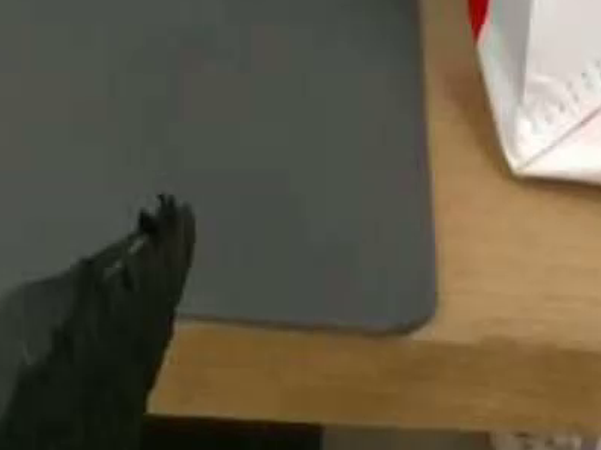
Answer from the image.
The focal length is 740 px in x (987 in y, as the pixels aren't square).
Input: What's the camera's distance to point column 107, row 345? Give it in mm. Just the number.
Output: 105
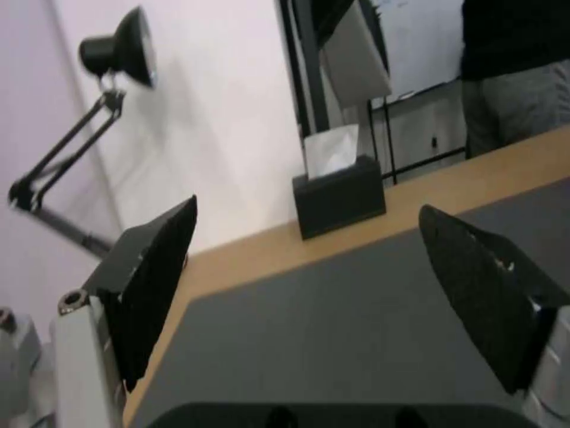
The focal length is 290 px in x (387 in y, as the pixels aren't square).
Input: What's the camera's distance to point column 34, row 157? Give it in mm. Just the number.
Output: 725
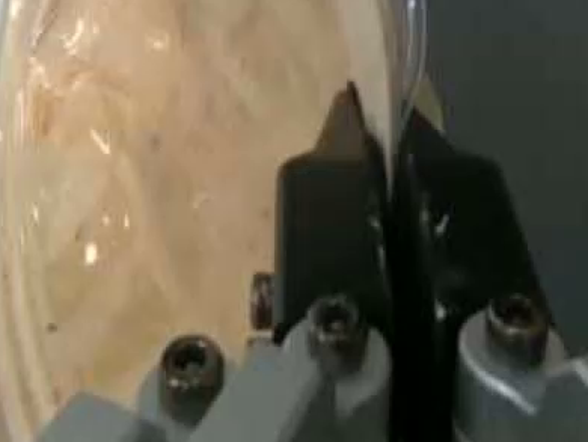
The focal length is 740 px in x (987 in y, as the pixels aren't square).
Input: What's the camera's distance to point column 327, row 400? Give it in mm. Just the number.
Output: 90
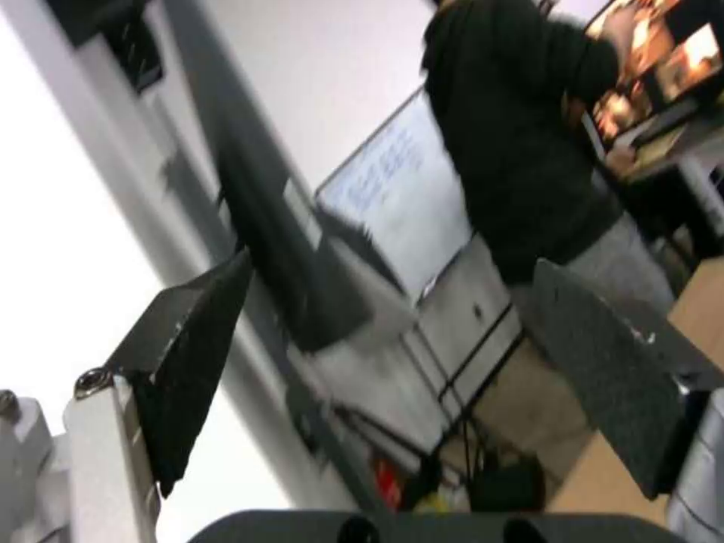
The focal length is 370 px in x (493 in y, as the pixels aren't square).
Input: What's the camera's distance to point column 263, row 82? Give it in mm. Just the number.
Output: 2746
